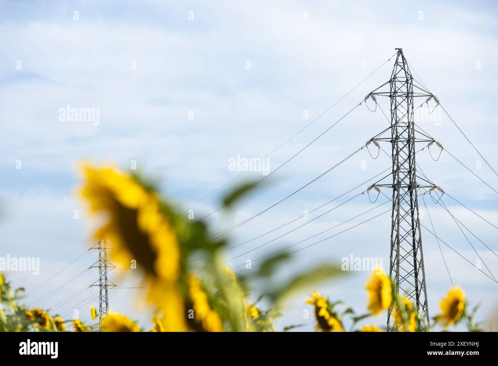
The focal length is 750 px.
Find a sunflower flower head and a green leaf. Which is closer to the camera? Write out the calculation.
Sunflower flower head: at (139, 235), depth ~ 86.2 cm
Green leaf: at (307, 281), depth ~ 94.9 cm
Depths: 86.2 < 94.9
Closer: sunflower flower head
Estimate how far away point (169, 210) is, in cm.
85.2
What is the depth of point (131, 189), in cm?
82.5
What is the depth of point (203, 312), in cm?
103.6
